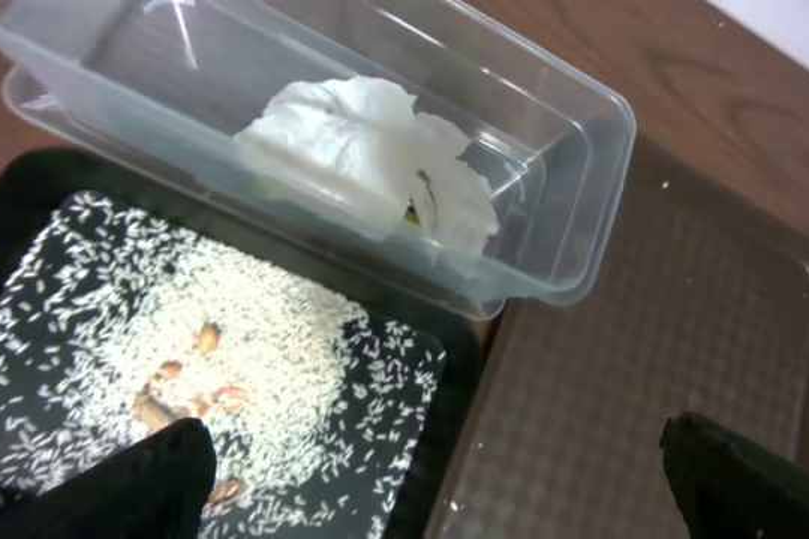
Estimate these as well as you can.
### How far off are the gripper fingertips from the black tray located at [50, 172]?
28.4 cm.

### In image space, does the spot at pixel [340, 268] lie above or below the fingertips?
Above.

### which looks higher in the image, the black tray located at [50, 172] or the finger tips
The black tray located at [50, 172].

